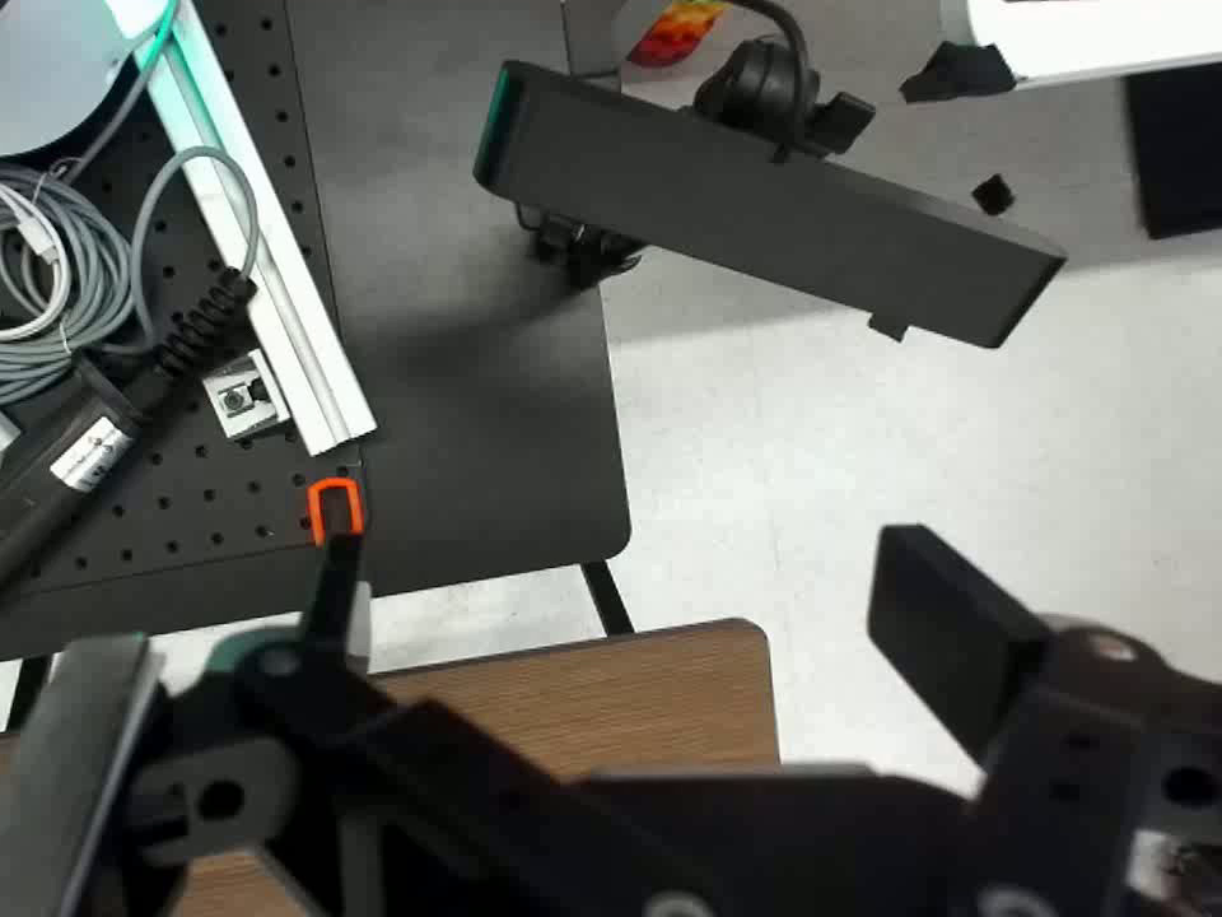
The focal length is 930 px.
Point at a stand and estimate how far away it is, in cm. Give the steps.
Position in the image: (761, 205)
Opposite edges: (482, 140), (1033, 233)
Apparent size = √((1033 - 482)² + (233 - 140)²) = 559 px
Physical size ≈ 16.5 cm
Distance = focal length · physical size / apparent size = 930 · 16.5 / 559 = 27.5 cm
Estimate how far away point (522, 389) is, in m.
0.562
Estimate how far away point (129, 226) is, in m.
0.515
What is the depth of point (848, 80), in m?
1.329
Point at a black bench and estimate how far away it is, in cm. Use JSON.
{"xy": [480, 446], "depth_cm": 56.2}
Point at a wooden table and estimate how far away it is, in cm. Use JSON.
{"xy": [661, 694], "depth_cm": 62.6}
